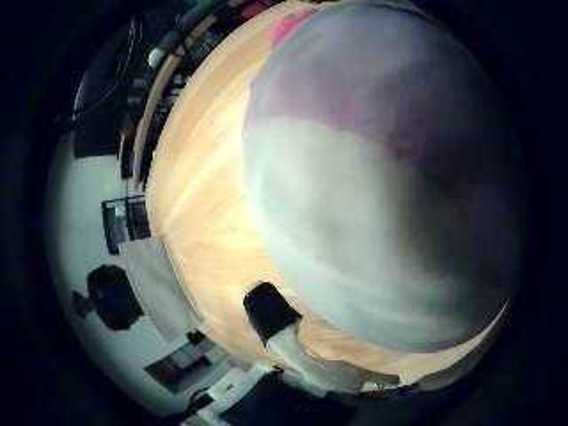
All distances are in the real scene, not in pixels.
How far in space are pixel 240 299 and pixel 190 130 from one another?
0.275 metres

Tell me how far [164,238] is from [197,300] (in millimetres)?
224

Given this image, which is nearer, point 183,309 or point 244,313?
point 244,313

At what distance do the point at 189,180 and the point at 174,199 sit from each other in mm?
93

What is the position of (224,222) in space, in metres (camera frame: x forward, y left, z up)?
(0.149, 0.068, -0.016)

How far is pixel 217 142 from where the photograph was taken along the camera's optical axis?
0.138 metres

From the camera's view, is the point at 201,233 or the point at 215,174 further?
the point at 201,233

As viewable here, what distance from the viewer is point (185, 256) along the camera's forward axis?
0.250 meters

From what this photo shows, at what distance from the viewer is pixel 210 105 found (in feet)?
0.457

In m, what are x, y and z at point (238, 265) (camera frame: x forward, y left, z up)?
(0.150, 0.053, -0.068)

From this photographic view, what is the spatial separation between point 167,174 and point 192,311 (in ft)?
1.359

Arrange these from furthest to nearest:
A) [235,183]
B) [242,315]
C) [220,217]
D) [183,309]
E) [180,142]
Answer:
[183,309] → [180,142] → [242,315] → [220,217] → [235,183]

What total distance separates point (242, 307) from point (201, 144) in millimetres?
245

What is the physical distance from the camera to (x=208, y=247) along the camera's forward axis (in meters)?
0.181

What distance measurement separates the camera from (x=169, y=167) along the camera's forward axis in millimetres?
236

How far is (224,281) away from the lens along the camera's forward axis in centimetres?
17.6

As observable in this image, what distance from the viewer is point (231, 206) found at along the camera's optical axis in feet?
0.455

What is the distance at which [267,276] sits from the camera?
129 millimetres

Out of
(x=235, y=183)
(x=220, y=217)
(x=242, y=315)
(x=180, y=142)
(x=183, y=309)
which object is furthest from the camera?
(x=183, y=309)

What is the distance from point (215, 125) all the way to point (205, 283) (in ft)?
0.897

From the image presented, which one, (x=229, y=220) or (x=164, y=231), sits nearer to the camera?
(x=229, y=220)

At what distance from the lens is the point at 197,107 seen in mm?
157

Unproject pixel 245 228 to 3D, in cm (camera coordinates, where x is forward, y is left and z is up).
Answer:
(13.2, 3.7, -1.9)
